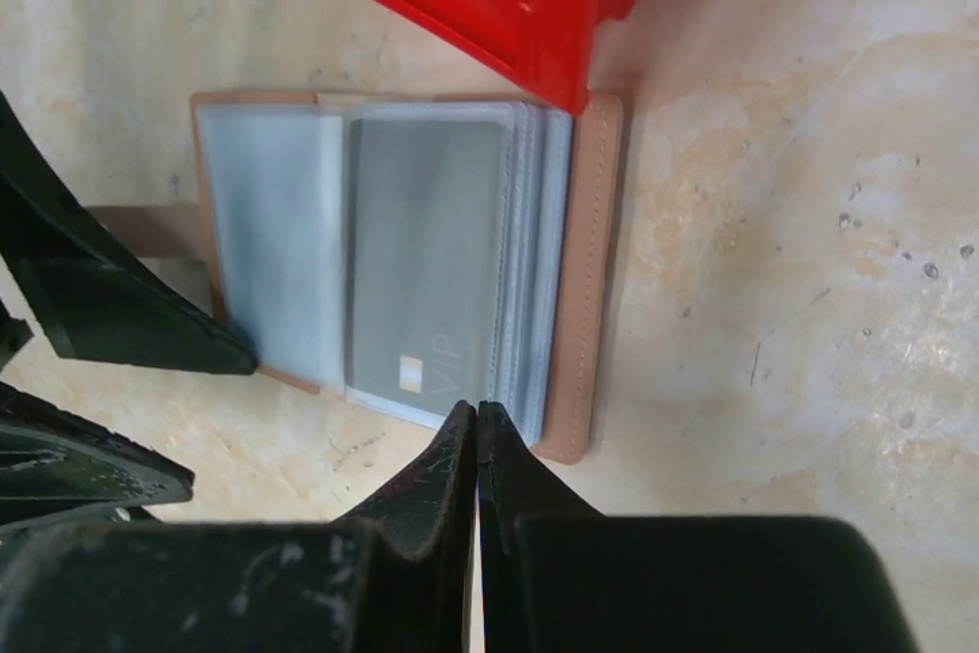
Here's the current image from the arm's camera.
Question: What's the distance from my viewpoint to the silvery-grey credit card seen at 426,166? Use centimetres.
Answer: 17.7

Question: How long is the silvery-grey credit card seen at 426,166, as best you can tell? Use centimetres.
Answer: 9.1

